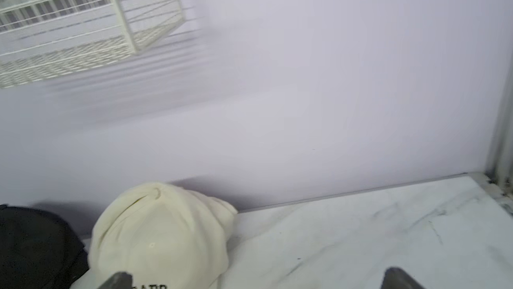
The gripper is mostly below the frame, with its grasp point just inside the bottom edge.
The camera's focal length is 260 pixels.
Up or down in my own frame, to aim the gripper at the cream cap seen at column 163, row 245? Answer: Down
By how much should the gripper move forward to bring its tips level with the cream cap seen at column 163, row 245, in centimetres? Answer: Approximately 17.3 centimetres
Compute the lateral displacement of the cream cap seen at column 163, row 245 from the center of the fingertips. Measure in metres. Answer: 0.116 metres to the left
